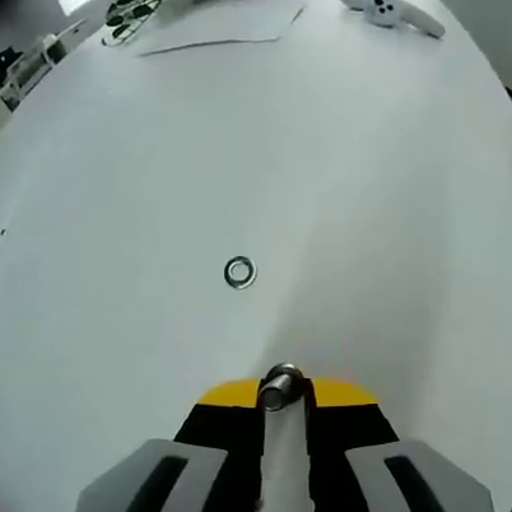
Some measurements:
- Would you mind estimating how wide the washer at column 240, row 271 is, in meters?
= 0.019
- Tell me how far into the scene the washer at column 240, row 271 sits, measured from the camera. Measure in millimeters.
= 159
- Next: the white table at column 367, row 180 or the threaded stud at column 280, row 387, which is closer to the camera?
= threaded stud
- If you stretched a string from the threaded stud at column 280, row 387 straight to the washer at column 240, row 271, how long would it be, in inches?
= 2.8
